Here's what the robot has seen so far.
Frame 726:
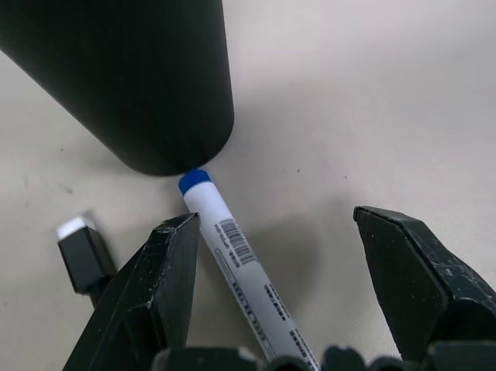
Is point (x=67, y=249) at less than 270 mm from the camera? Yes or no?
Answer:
yes
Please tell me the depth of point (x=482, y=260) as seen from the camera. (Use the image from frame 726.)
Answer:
110 mm
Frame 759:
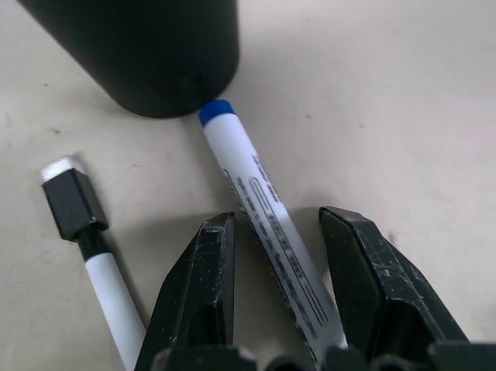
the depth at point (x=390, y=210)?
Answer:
109 mm
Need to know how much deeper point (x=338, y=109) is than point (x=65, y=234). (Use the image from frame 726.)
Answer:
26 mm
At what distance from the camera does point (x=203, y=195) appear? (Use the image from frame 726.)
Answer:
119 mm
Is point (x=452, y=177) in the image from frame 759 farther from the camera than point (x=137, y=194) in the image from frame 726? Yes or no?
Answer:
no
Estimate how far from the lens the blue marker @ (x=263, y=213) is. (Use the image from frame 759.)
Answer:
99 mm
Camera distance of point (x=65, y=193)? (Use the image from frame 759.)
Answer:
110 mm
